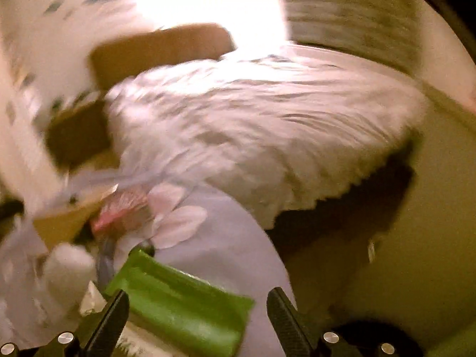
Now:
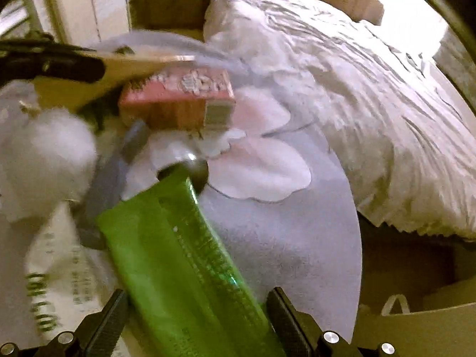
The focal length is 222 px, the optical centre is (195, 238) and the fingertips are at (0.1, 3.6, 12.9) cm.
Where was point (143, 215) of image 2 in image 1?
[129, 276]
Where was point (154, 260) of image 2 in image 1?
[141, 290]
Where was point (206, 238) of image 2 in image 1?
[163, 268]
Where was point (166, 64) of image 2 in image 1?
[105, 199]
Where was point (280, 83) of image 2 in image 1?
[175, 169]
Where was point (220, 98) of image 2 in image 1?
[141, 203]
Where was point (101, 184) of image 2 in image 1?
[102, 275]
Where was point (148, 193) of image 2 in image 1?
[125, 265]
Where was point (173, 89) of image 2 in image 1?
[115, 212]
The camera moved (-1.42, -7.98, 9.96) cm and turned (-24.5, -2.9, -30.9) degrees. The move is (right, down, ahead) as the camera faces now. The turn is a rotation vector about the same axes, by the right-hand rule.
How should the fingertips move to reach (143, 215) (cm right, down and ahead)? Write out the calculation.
In image 1: (129, 276)
Lens distortion: small
Without the rotation = (129, 276) rotated by (24.5, 2.9, 30.9) degrees = (153, 146)
Disparity in y = 146 - 215 = -69 px
Pixels from centre = 146 - 238 = -92 px
Depth = (focal length * move down - pixels from centre * move ahead) / disparity = (222 * (-7.98) - (-92) * 9.96) / (-69) = (-1771.56 - (-916.32)) / (-69) = -855.24 / (-69) = 12.4 cm
Right of the camera = (x - centre x) * depth / focal length = (143 - 195) * 12.4 / 222 = -2.9 cm
Down from the camera = (y - centre y) * depth / focal length = (215 - 238) * 12.4 / 222 = -1.3 cm
Offset = (right, down, depth) - fingertips = (-2.9, -1.3, 12.4) - (0.1, 3.6, 12.9) = (-3.0, -4.9, -0.5) cm
If I closed now, would that point be between the fingertips? no
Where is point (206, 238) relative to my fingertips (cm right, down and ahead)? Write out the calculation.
In image 1: (163, 268)
Lens distortion: small
Without the rotation = (163, 268) rotated by (24.5, 2.9, 30.9) degrees = (188, 157)
Disparity in y = 157 - 238 = -81 px
Pixels from centre = 157 - 238 = -81 px
Depth = (focal length * move down - pixels from centre * move ahead) / disparity = (222 * (-7.98) - (-81) * 9.96) / (-81) = (-1771.56 - (-806.76)) / (-81) = -964.8 / (-81) = 11.9 cm
Right of the camera = (x - centre x) * depth / focal length = (206 - 195) * 11.9 / 222 = 0.6 cm
Down from the camera = (y - centre y) * depth / focal length = (238 - 238) * 11.9 / 222 = 0.0 cm
Offset = (right, down, depth) - fingertips = (0.6, 0.0, 11.9) - (0.1, 3.6, 12.9) = (0.5, -3.6, -1.0) cm
If I closed now, would that point be between the fingertips? no
